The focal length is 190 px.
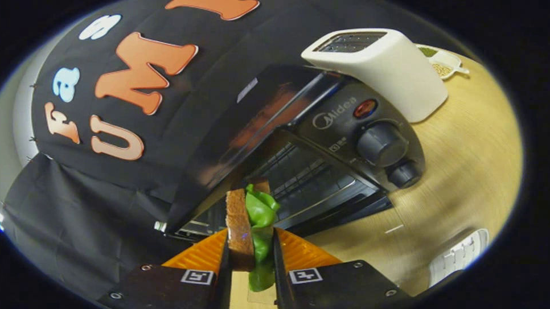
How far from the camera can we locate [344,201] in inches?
8.58

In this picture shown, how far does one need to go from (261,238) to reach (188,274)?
61 mm

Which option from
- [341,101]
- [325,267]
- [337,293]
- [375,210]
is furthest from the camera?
[375,210]

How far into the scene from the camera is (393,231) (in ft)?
0.543

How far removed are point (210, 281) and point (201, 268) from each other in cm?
1.9

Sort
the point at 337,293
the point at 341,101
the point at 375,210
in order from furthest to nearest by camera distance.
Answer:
the point at 375,210
the point at 341,101
the point at 337,293

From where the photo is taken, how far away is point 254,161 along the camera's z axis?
0.129 metres

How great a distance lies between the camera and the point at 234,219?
12.1 centimetres

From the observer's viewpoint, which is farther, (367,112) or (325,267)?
(367,112)

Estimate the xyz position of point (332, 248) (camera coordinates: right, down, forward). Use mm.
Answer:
(83, 144, 216)

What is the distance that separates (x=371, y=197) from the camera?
0.197m

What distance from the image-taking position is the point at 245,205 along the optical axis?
0.132 meters

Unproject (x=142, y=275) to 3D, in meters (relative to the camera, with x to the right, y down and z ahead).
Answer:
(-0.058, 0.062, 0.050)

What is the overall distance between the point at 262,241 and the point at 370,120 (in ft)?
0.384

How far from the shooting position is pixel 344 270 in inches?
2.60

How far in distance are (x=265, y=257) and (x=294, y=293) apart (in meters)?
0.058

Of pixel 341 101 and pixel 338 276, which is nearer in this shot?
pixel 338 276

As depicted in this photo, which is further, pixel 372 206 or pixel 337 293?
pixel 372 206

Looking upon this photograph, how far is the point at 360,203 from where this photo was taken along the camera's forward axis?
0.202m

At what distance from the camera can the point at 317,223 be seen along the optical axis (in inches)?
9.33

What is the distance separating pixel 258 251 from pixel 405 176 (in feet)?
0.468

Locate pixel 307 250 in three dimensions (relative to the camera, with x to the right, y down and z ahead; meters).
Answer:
(0.022, 0.065, 0.097)

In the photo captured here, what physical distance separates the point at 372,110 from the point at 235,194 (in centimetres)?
12.0
